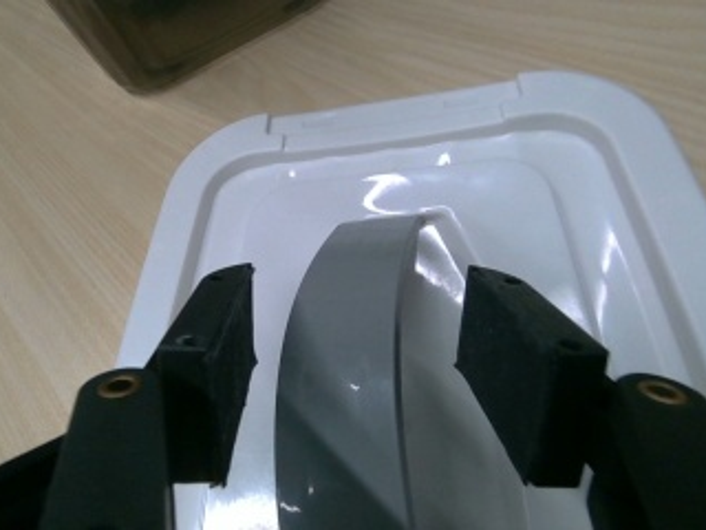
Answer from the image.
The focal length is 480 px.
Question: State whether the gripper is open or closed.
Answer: The gripper is open.

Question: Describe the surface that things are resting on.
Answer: Things are resting on a light wood-grain surface.

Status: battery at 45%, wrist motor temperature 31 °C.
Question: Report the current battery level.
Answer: The battery is at 45%.

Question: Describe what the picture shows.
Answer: Two black gripper fingers are on either side of a curved grey piece over a glossy white plastic object with rounded corners, with part of a dark brownish container near the top left.

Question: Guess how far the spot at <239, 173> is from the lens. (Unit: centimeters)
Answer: 18

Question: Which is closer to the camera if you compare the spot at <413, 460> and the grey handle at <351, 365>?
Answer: grey handle at <351, 365>

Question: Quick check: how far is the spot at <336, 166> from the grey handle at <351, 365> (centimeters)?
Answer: 10

